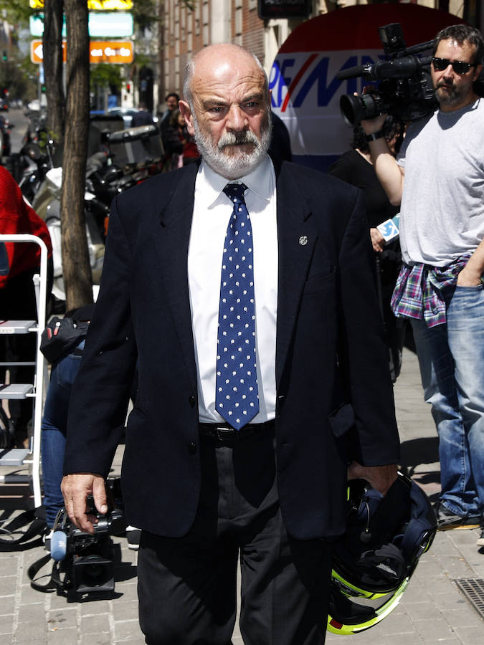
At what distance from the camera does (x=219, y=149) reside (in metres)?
2.68

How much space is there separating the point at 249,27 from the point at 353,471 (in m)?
30.5

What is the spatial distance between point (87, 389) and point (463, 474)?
268 centimetres

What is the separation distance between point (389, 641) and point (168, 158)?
1279 cm

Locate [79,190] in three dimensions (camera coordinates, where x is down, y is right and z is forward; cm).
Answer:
(-98, -121, 740)

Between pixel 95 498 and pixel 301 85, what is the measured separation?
275 inches

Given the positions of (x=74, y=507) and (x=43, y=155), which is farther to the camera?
(x=43, y=155)

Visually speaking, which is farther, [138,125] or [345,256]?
[138,125]

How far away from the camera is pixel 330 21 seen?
357 inches

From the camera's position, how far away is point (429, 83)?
15.9ft

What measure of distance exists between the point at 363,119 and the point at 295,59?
4.61m

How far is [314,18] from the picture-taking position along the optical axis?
30.6 feet

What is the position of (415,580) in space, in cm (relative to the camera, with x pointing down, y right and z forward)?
(115, 78, 444)

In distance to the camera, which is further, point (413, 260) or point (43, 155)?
point (43, 155)

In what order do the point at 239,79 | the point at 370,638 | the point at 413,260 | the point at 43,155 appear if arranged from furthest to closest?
the point at 43,155 > the point at 413,260 > the point at 370,638 > the point at 239,79

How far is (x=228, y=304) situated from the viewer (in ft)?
8.63

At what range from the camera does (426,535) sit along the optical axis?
3.00 m

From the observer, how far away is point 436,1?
12.3m

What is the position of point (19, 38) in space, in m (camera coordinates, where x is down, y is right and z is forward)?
(-9.92, -7.76, 34.56)

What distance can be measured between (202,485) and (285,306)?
20.8 inches

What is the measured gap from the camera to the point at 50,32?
14.9 m

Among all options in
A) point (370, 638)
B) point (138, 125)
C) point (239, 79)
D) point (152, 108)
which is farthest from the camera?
point (152, 108)

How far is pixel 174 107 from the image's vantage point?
67.9 ft
